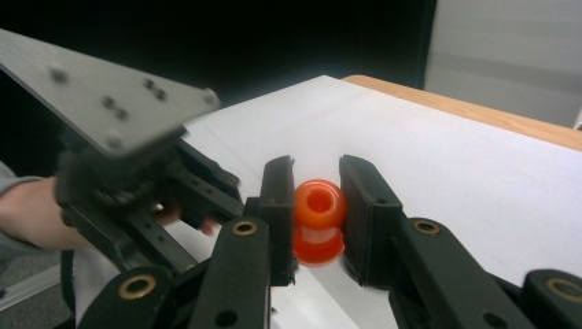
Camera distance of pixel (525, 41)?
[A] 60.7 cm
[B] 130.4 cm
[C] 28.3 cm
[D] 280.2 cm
B
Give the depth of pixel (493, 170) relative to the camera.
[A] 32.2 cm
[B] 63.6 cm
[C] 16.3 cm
A
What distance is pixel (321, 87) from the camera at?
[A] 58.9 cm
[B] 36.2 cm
A
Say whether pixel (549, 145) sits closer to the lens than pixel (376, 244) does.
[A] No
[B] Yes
A
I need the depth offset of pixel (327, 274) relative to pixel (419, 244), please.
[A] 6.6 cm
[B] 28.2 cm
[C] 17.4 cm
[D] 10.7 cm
C
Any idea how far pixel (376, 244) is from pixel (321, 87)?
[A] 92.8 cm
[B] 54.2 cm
B
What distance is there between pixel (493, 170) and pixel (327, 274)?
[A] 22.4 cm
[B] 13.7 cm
A
